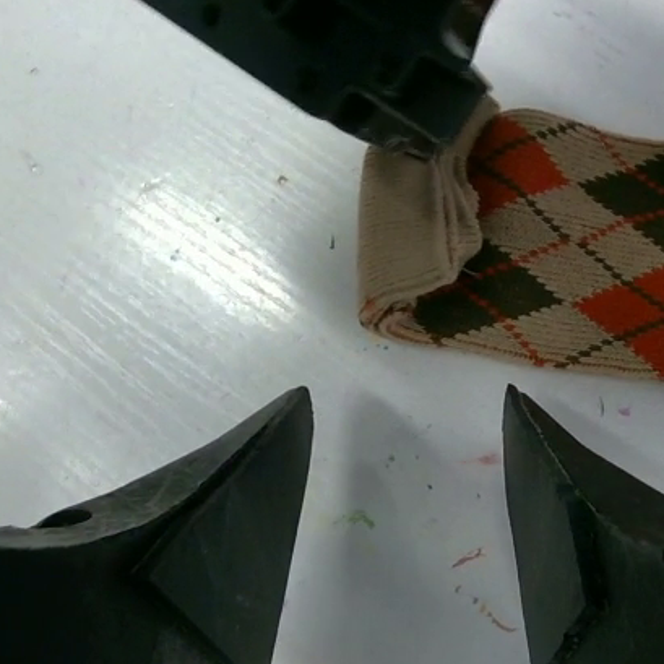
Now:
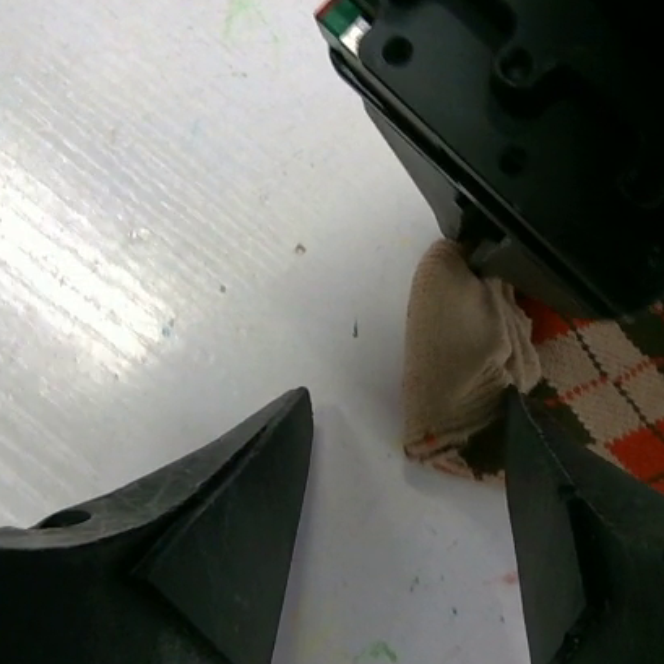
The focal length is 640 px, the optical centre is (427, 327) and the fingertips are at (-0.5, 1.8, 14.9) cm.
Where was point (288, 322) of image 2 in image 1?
[272, 244]
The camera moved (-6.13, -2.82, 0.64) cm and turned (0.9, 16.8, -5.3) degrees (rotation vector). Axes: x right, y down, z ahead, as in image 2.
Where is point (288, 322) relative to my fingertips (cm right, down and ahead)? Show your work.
Same point in image 1: (272, 244)
Lens distortion: small
Corrected for the turn = (272, 244) rotated by (-0.9, -16.8, 5.3) degrees = (62, 219)
Parallax in x = 62 - 288 = -226 px
Pixels from centre = 62 - 427 = -365 px
Depth = (focal length * move right - pixels from centre * move ahead) / parallax = (640 * (-6.13) - (-365) * 0.64) / (-226) = (-3923.2 - (-233.6)) / (-226) = -3689.6 / (-226) = 16.3 cm
Right of the camera = (x - centre x) * depth / focal length = (288 - 427) * 16.3 / 640 = -3.5 cm
Down from the camera = (y - centre y) * depth / focal length = (322 - 327) * 16.3 / 640 = -0.1 cm
Offset = (right, down, depth) - fingertips = (-3.5, -0.1, 16.3) - (-0.5, 1.8, 14.9) = (-3.0, -1.9, 1.4) cm
If I closed now, would that point be between the fingertips? no
